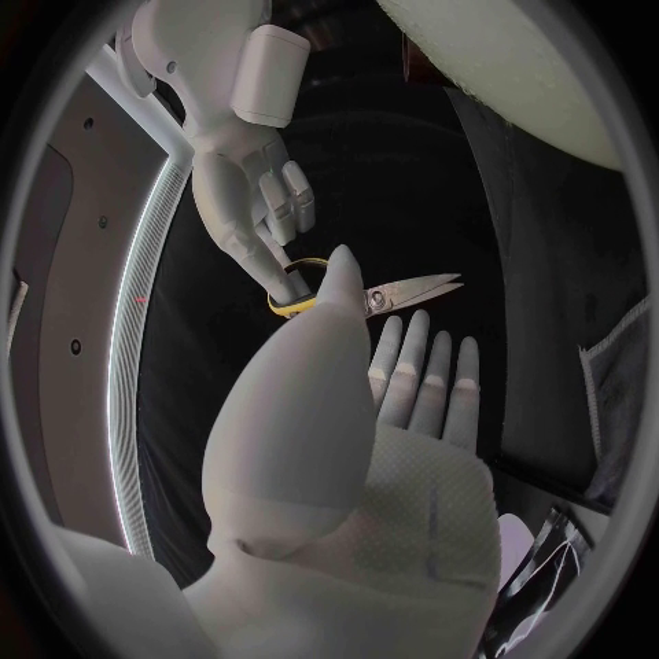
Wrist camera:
The straight-line distance between the surface at x=224, y=319 and the surface at x=188, y=494 is 65.6 cm.
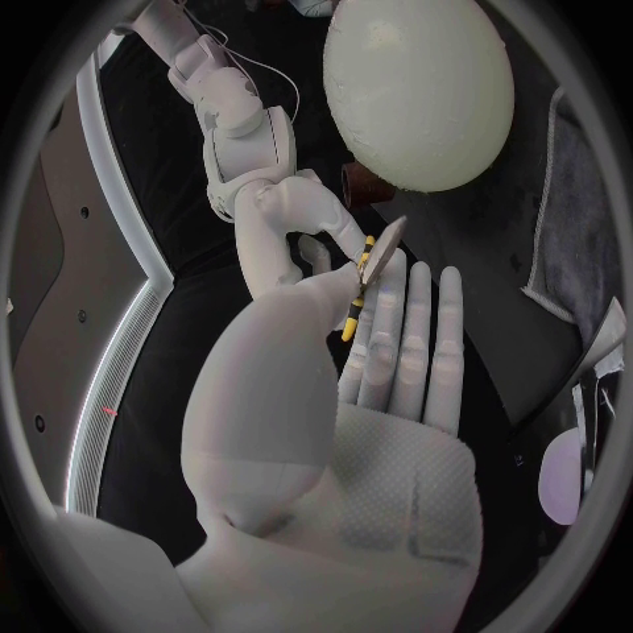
The straight-line distance between the surface at x=205, y=183 and the surface at x=164, y=376 is 90.3 cm.
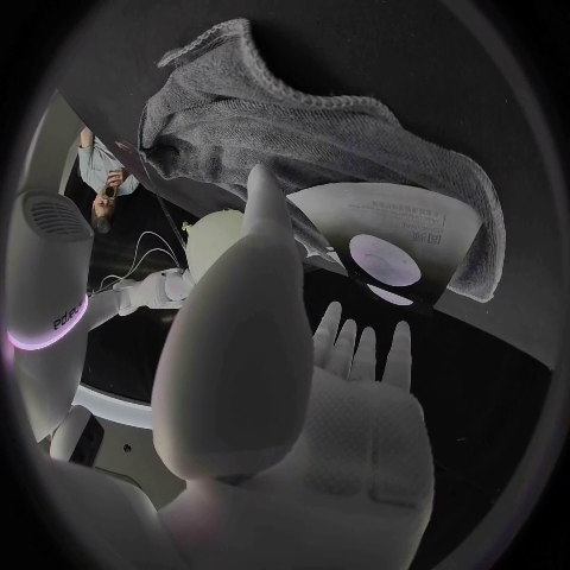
The straight-line distance between the surface at x=219, y=149 and the surface at x=380, y=201 is 13.3 cm.
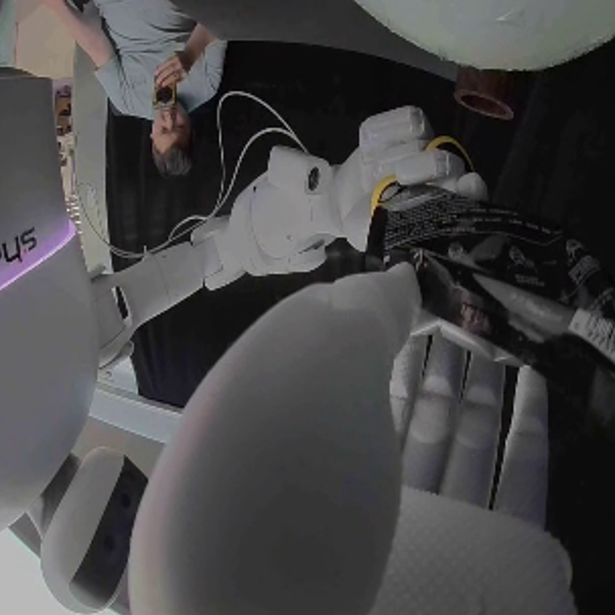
The straight-line distance between the surface at x=157, y=100 and the surface at x=465, y=78 is 84.0 cm.
